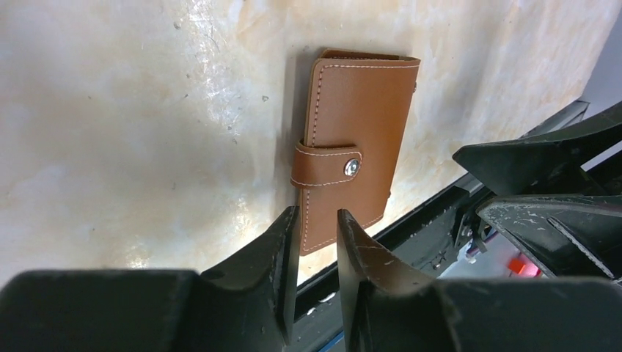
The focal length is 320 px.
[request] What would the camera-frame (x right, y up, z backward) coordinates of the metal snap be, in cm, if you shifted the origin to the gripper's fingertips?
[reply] (1.9, 2.5, -1.6)
